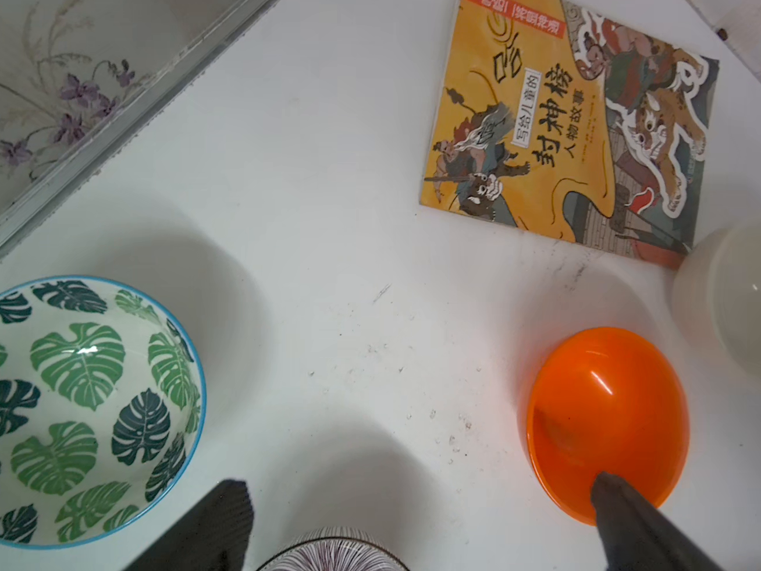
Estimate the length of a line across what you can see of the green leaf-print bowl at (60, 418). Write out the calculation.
True size ≈ 12.1 cm
Opposite edges: (7, 290), (111, 532)
Apparent size = √((111 - 7)² + (532 - 290)²) = 263 px
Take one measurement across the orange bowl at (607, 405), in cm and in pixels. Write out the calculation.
True size ≈ 10.3 cm
Opposite edges: (528, 444), (685, 401)
Apparent size = √((685 - 528)² + (444 - 401)²) = 163 px
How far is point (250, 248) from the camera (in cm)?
26.6
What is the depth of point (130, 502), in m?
0.198
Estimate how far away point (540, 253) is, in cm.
30.6
